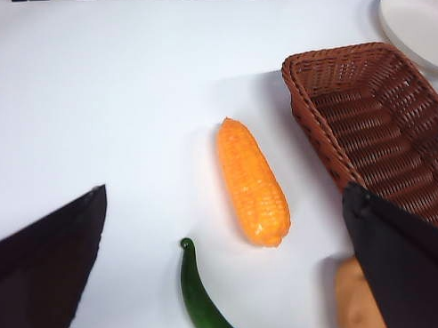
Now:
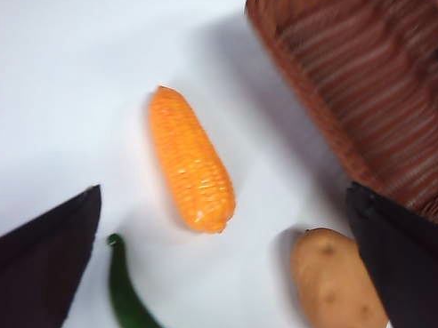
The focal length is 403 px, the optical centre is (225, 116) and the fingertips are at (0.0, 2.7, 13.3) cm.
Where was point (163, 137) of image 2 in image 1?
[230, 160]
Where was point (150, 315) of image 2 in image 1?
[214, 310]
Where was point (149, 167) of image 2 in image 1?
[215, 186]
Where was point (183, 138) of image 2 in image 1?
[247, 161]
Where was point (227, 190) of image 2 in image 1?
[284, 209]
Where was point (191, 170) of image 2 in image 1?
[254, 189]
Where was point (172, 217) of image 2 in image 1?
[236, 229]
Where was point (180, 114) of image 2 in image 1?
[244, 141]
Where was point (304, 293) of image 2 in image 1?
[338, 310]
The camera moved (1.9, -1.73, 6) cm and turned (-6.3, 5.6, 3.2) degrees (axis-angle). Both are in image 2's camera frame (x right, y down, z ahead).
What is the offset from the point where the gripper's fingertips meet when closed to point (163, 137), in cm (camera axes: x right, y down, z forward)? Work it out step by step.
Match in image 1: (230, 160)
Lens distortion: small
With the camera's turn undone = (230, 160) rotated by (6.3, -5.6, -3.2) degrees = (192, 116)
Shift in x = 192 - 163 = 29 px
Pixels from centre = 192 - 225 = -33 px
Depth = (focal length * move right - pixels from centre * move ahead) / shift = (403 * 1.9 - (-33) * 6) / 29 = (765.7 - (-198)) / 29 = 963.7 / 29 = 33.2 cm
Right of the camera = (x - centre x) * depth / focal length = (163 - 225) * 33.2 / 403 = -5.1 cm
Down from the camera = (y - centre y) * depth / focal length = (137 - 116) * 33.2 / 403 = 1.7 cm
From the fingertips = (right, down, depth) - fingertips = (-5.1, 1.7, 33.2) - (0.0, 2.7, 13.3) = (-5.1, -1.0, 19.9) cm
If I closed now, would that point be between the fingertips? no
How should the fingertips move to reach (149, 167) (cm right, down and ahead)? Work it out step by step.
Match in image 1: (215, 186)
Lens distortion: small
With the camera's turn undone = (215, 186) rotated by (6.3, -5.6, -3.2) degrees = (178, 143)
Shift in x = 178 - 149 = 29 px
Pixels from centre = 178 - 225 = -47 px
Depth = (focal length * move right - pixels from centre * move ahead) / shift = (403 * 1.9 - (-47) * 6) / 29 = (765.7 - (-282)) / 29 = 1047.7 / 29 = 36.1 cm
Right of the camera = (x - centre x) * depth / focal length = (149 - 225) * 36.1 / 403 = -6.8 cm
Down from the camera = (y - centre y) * depth / focal length = (167 - 116) * 36.1 / 403 = 4.6 cm
From the fingertips = (right, down, depth) - fingertips = (-6.8, 4.6, 36.1) - (0.0, 2.7, 13.3) = (-6.8, 1.9, 22.8) cm
If I closed now, would that point be between the fingertips? no
